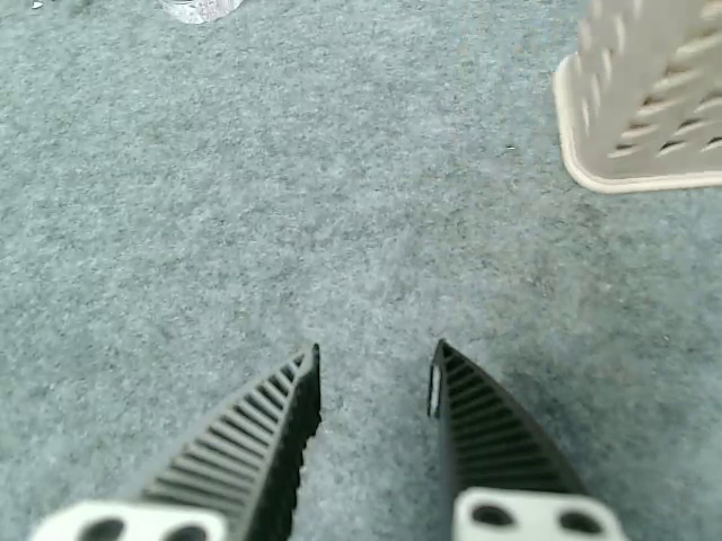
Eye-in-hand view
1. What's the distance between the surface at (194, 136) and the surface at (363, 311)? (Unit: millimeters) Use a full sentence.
The distance separating the surface at (194, 136) and the surface at (363, 311) is roughly 116 mm.
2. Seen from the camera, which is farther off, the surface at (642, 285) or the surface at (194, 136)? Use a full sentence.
Comparing how far the surface at (642, 285) and the surface at (194, 136) are from the camera, the farther is the surface at (194, 136).
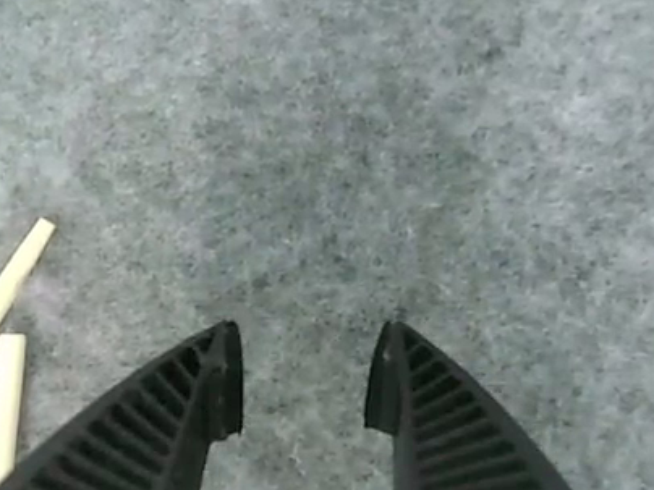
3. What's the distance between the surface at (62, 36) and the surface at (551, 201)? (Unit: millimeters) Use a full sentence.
The distance separating the surface at (62, 36) and the surface at (551, 201) is roughly 110 mm.
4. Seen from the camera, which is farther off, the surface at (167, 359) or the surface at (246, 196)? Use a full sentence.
Comparing how far the surface at (167, 359) and the surface at (246, 196) are from the camera, the farther is the surface at (246, 196).
